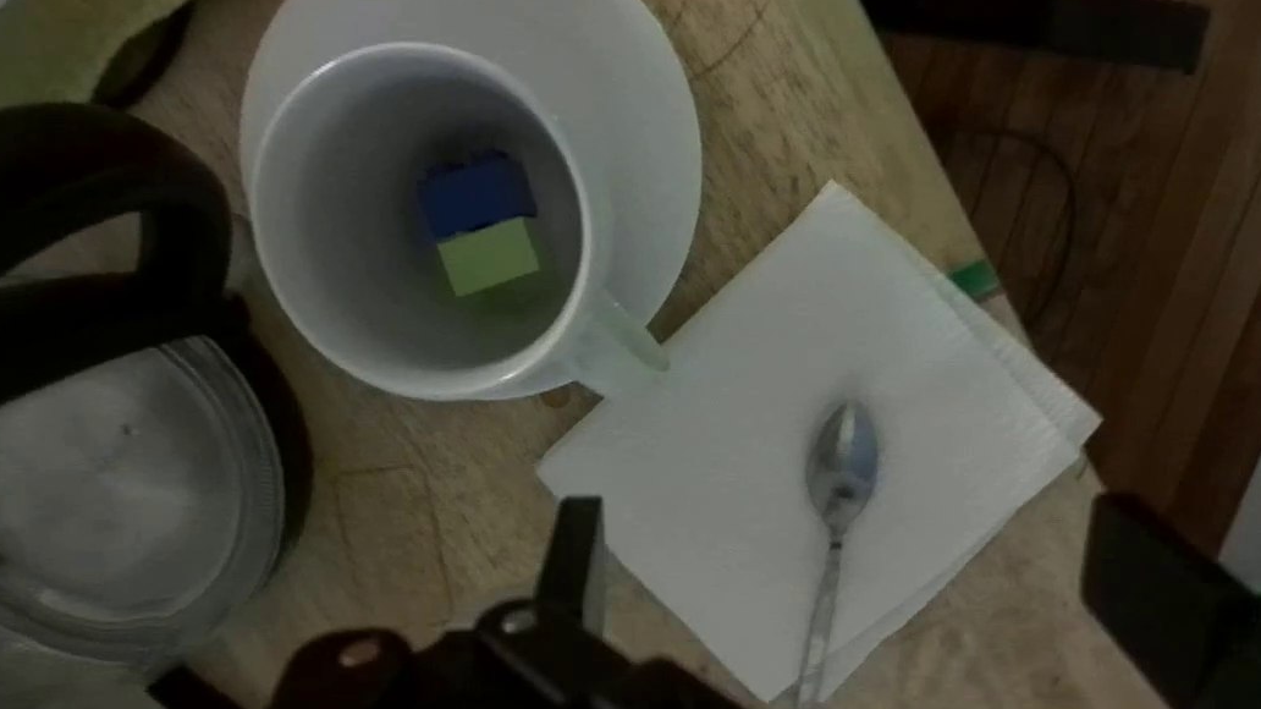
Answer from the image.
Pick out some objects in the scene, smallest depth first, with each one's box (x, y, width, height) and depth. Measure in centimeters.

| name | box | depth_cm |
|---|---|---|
| white mug | [249, 43, 419, 357] | 27.7 |
| blue block | [418, 152, 118, 90] | 30.5 |
| light green block | [437, 218, 104, 79] | 30.7 |
| white paper napkin | [539, 185, 557, 515] | 36.4 |

